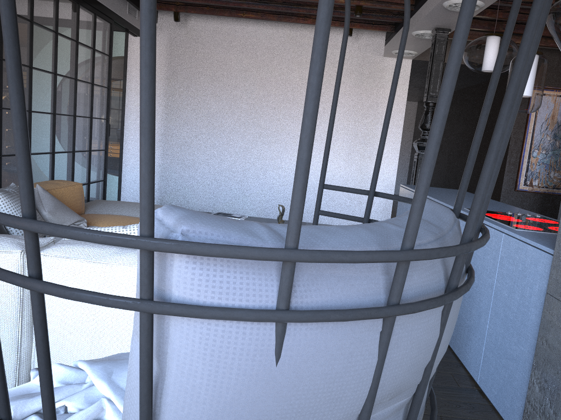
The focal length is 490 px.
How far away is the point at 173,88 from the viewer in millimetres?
6864

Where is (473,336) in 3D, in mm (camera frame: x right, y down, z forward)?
(1051, 673, 2644)

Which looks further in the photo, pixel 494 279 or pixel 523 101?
pixel 523 101

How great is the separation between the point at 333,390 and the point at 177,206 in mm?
233

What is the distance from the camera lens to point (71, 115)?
16.4 ft

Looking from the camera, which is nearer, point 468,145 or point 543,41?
point 543,41

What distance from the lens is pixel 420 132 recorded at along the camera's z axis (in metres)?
11.9

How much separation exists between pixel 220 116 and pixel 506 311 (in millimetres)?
5320

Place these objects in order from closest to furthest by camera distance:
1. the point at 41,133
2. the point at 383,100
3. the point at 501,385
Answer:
the point at 501,385 → the point at 41,133 → the point at 383,100

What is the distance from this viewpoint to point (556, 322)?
1846mm

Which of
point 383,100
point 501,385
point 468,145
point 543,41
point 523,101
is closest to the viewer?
point 501,385

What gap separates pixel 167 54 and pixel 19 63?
6.86 m

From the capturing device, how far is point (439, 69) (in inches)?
191

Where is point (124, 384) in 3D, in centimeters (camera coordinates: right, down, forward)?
(-24, 27, 75)

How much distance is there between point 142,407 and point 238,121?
6639 mm

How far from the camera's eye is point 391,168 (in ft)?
22.7

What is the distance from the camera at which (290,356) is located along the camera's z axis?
443 millimetres

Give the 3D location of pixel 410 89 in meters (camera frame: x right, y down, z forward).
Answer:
(2.67, -2.55, 10.00)

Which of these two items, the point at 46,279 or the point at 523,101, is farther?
the point at 523,101

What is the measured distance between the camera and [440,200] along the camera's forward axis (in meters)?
3.54

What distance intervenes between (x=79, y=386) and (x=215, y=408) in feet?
1.32

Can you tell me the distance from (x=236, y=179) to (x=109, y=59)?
230 cm

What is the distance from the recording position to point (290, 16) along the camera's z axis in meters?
6.03
